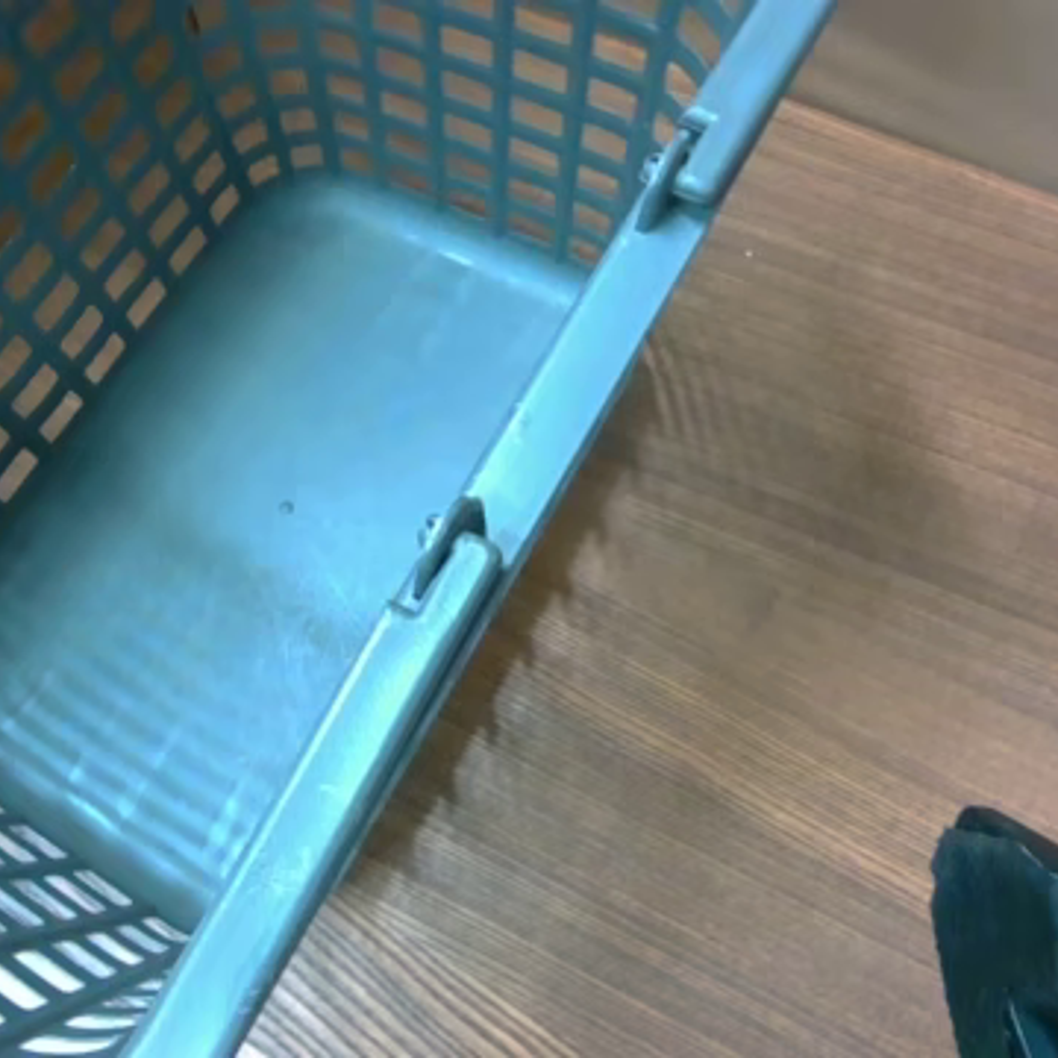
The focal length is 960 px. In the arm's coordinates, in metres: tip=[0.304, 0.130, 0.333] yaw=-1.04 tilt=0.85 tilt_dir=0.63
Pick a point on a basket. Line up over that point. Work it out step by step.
Basket: at (74, 324)
Where the gripper would land: (518, 909)
Offset right in the picture ≈ -0.202 m
Offset up in the picture ≈ 0.254 m
Picture right, in the arm's axes = (cos(yaw), sin(yaw)) = (cos(-1.04), sin(-1.04)) = (0.506, -0.862)
Picture up, in the arm's axes = (-sin(yaw), cos(yaw)) = (0.862, 0.506)
Move = offset right × picture right + offset up × picture up = -0.202 × (0.506, -0.862) + 0.254 × (0.862, 0.506) = (0.117, 0.303) m
New position = tip + move = (0.304, 0.130) + (0.117, 0.303) = (0.421, 0.433) m
Length of the move = √(0.117² + 0.303²) = 0.325 m
Lined up to begin with (within 0.02 m)? 0.325 ≥ 0.02, so no
